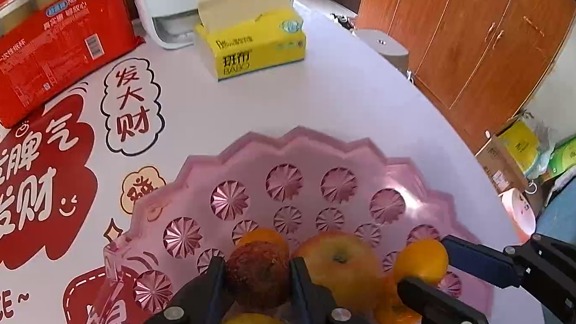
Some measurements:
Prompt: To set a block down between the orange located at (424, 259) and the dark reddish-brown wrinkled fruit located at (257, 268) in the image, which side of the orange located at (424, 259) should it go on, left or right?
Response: left

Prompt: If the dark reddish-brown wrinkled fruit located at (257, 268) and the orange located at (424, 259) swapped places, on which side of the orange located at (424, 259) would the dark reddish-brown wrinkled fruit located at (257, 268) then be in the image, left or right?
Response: right

